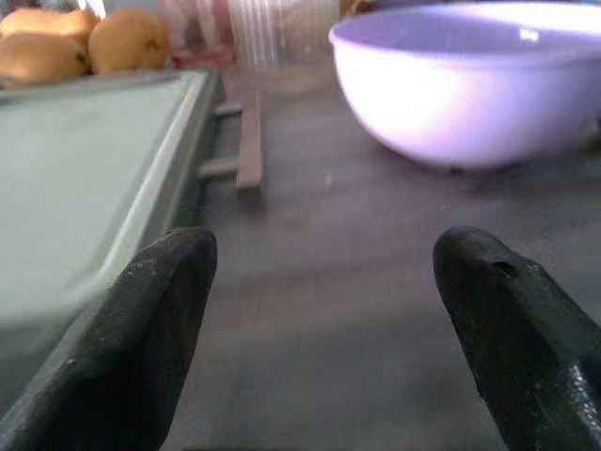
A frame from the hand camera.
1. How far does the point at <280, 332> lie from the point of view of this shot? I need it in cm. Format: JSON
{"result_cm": 11.7}
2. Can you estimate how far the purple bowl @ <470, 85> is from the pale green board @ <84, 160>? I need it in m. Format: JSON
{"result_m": 0.169}
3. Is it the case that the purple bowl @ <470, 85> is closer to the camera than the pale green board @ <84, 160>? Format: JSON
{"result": true}
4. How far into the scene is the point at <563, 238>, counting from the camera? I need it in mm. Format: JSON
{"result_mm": 143}
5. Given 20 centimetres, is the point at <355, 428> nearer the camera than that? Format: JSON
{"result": true}
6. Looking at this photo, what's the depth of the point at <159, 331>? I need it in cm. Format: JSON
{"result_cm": 6.4}
